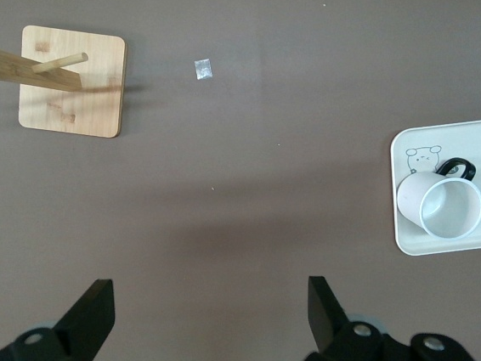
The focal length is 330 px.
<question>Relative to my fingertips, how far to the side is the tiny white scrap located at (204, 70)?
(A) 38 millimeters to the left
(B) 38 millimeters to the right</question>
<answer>A</answer>
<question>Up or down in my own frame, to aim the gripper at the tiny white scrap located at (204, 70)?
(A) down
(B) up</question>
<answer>B</answer>
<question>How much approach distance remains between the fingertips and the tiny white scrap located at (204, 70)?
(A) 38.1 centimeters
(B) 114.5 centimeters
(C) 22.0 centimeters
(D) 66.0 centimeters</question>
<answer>A</answer>
